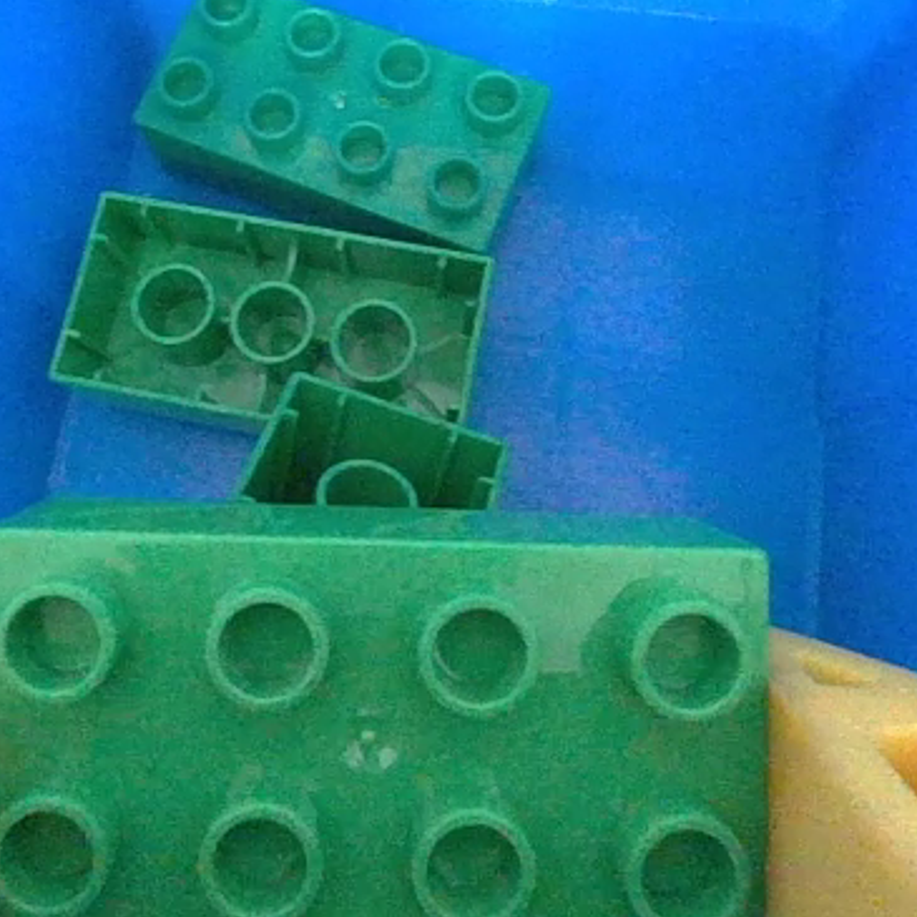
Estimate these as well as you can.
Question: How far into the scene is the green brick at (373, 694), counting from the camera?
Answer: about 76 mm

